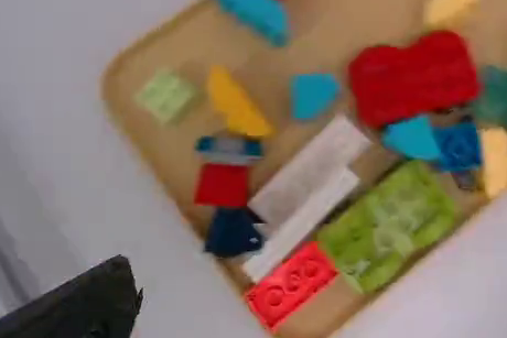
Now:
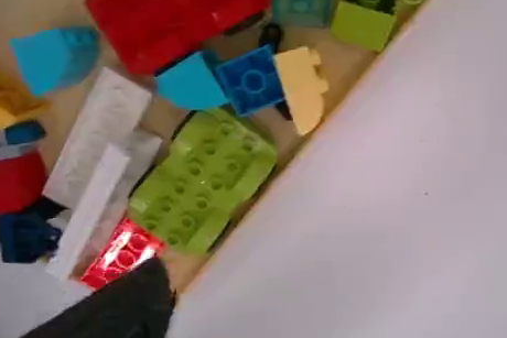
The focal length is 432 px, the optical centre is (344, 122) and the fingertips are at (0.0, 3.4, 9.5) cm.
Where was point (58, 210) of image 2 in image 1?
[258, 220]
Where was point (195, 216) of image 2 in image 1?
[377, 252]
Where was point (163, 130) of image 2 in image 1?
[364, 174]
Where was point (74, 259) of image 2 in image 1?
[273, 263]
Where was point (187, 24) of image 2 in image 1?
[422, 95]
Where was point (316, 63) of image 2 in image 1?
out of view
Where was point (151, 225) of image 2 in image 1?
[338, 251]
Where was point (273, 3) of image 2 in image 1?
[476, 99]
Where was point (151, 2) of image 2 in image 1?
[397, 76]
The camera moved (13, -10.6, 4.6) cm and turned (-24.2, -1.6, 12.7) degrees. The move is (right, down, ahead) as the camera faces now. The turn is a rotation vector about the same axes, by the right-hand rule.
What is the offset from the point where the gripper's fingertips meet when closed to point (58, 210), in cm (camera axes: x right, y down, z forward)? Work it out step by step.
Same point in image 1: (258, 220)
Lens distortion: small
Corrected for the turn = (258, 220) rotated by (24.2, 1.6, -12.7) degrees = (275, 51)
Disparity in x = 275 - 58 = 217 px
Pixels from centre = 275 - 344 = -69 px
Depth = (focal length × move right - pixels from centre × move ahead) / disparity = (432 × 13 - (-69) × 4.6) / 217 = (5616 - (-317.4)) / 217 = 5933.4 / 217 = 27.3 cm
Right of the camera ≈ -18.3 cm
Down from the camera ≈ 5.7 cm
Offset = (right, down, depth) - fingertips = (-18.3, 5.7, 27.3) - (0.0, 3.4, 9.5) = (-18.3, 2.3, 17.8) cm
If I closed now, would that point be between the fingertips? no
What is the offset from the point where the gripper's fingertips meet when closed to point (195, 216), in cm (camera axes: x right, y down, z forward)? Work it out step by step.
Same point in image 1: (377, 252)
Lens distortion: small
Corrected for the turn = (377, 252) rotated by (24.2, 1.6, -12.7) degrees = (395, 56)
Disparity in x = 395 - 195 = 200 px
Pixels from centre = 395 - 344 = 51 px
Depth = (focal length × move right - pixels from centre × move ahead) / disparity = (432 × 13 - 51 × 4.6) / 200 = (5616 - 234.6) / 200 = 5381.4 / 200 = 26.9 cm
Right of the camera = (x - centre x) × depth / focal length = (195 - 344) × 26.9 / 432 = -9.3 cm
Down from the camera = (y - centre y) × depth / focal length = (216 - 122) × 26.9 / 432 = 5.9 cm
Offset = (right, down, depth) - fingertips = (-9.3, 5.9, 26.9) - (0.0, 3.4, 9.5) = (-9.3, 2.5, 17.4) cm
If I closed now, would that point be between the fingertips? no
